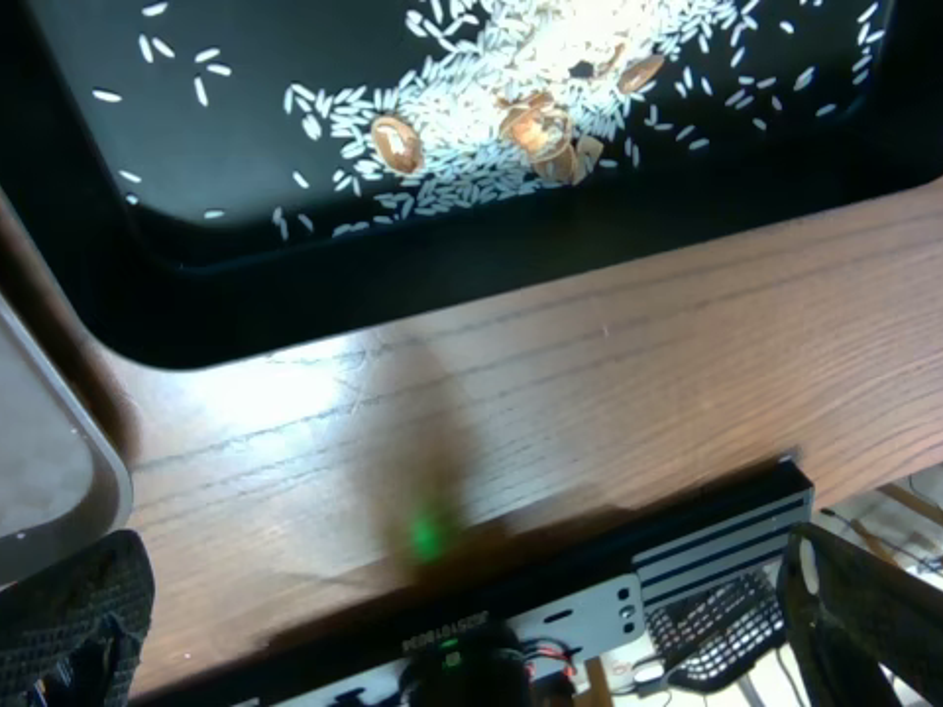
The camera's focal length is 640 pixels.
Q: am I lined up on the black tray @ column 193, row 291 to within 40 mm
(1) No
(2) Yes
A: 1
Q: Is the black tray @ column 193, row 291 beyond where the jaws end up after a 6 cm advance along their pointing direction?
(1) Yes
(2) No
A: 1
